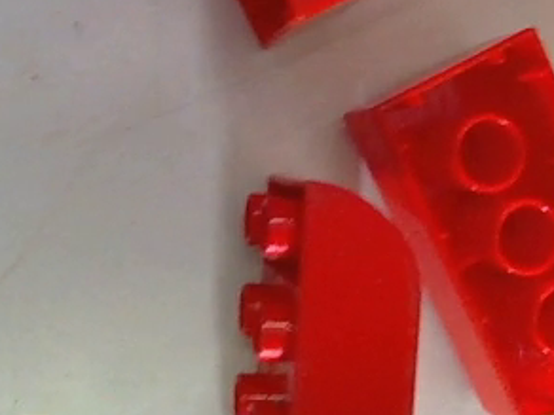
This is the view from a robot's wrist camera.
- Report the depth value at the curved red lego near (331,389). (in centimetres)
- 11.0 centimetres.
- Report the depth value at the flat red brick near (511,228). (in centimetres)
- 12.6 centimetres.
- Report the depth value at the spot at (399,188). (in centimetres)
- 12.5 centimetres.
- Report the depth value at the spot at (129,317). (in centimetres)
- 13.5 centimetres.
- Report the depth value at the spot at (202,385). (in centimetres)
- 13.9 centimetres.
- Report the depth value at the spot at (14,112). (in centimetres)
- 12.9 centimetres.
